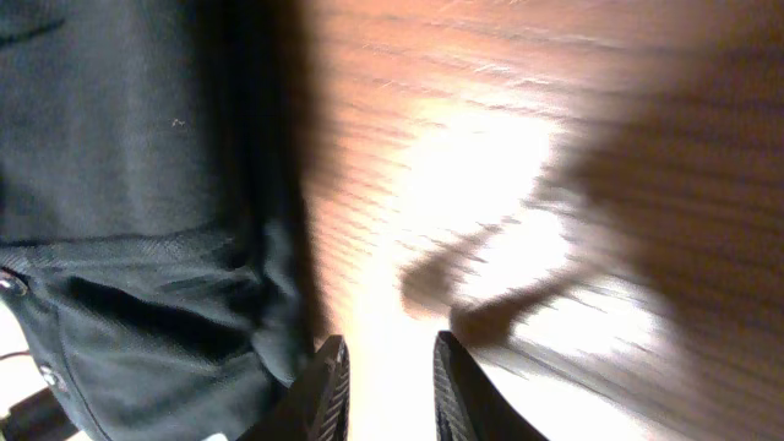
* **fingertip plane to the black garment at pixel [148, 221]:** 1.8 centimeters.
* **the black garment at pixel [148, 221] L/R:** Left.
